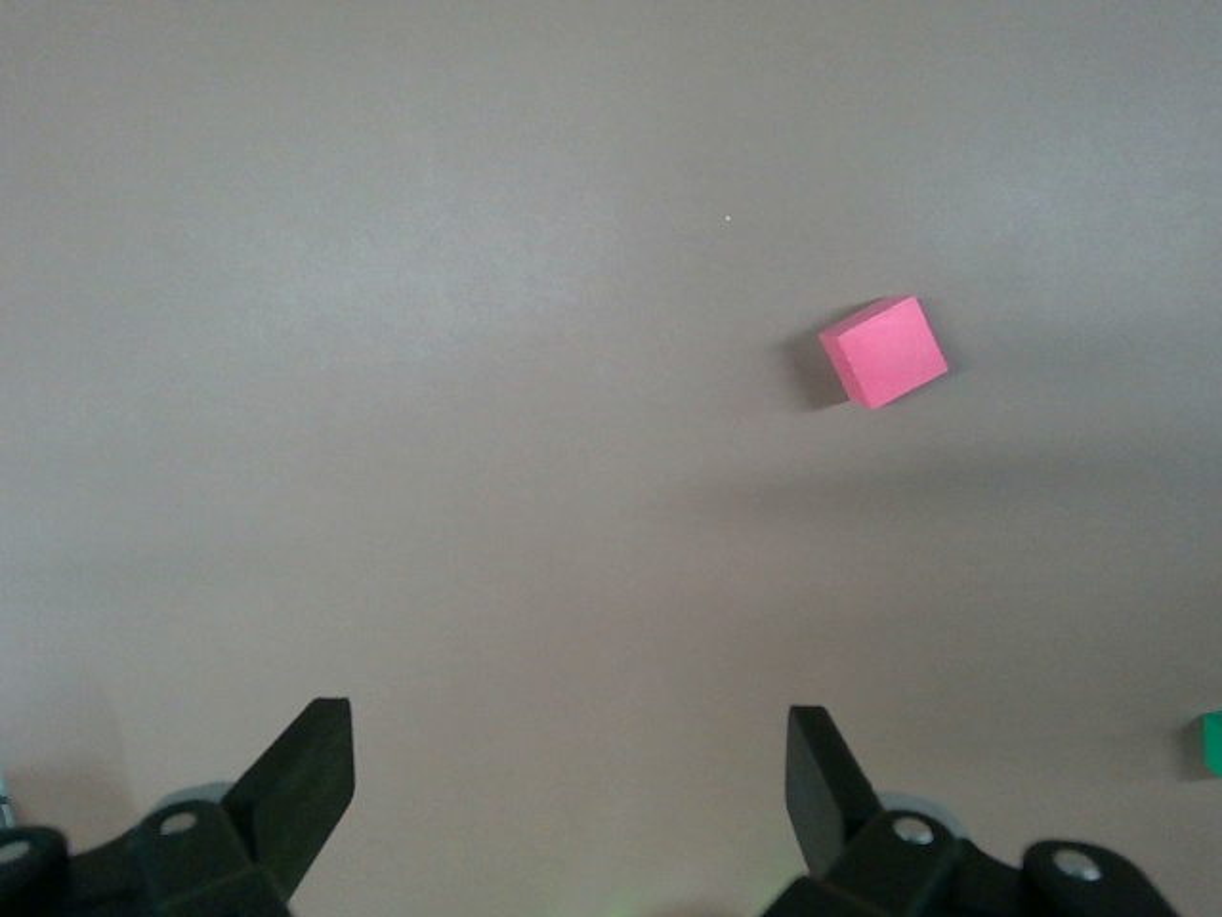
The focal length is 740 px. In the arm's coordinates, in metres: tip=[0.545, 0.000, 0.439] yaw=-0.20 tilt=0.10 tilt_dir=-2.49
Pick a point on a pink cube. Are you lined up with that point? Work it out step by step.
Pink cube: pixel (884, 352)
Going straight down, the gripper lands at: (642, 451)
Offset right in the image ≈ 0.173 m
Offset up in the image ≈ 0.077 m
Image right, in the arm's axes = (cos(yaw), sin(yaw)) = (cos(-0.20), sin(-0.20)) = (0.980, -0.199)
Image up, in the arm's axes = (-sin(yaw), cos(yaw)) = (0.199, 0.980)
Move = offset right · image right + offset up · image up = 0.173 · (0.980, -0.199) + 0.077 · (0.199, 0.980) = (0.185, 0.041) m
Goal = tip + move = (0.545, 0.000) + (0.185, 0.041) = (0.730, 0.041) m
Distance to move = √(0.185² + 0.041²) = 0.189 m
Lined up (within 0.02 m)? 0.189 ≥ 0.02, so no
